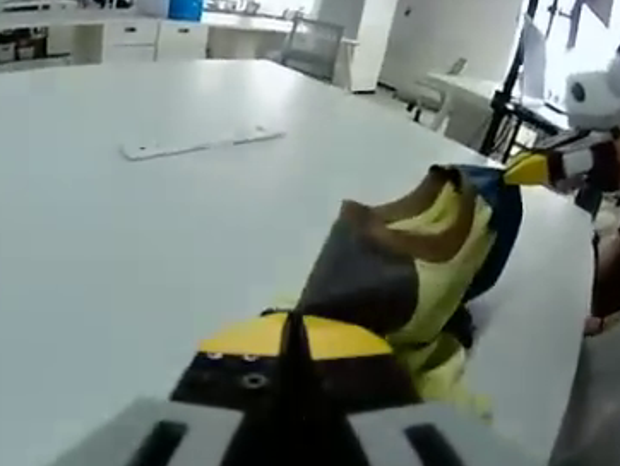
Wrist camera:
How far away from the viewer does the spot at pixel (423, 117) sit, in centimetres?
Approximately 335 cm
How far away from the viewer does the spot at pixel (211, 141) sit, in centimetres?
Approximately 55 cm
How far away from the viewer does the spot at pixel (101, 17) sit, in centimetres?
Approximately 179 cm
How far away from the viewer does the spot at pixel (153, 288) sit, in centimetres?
Approximately 29 cm
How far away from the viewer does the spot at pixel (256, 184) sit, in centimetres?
Approximately 47 cm
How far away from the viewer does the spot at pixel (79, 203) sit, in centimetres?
Approximately 35 cm
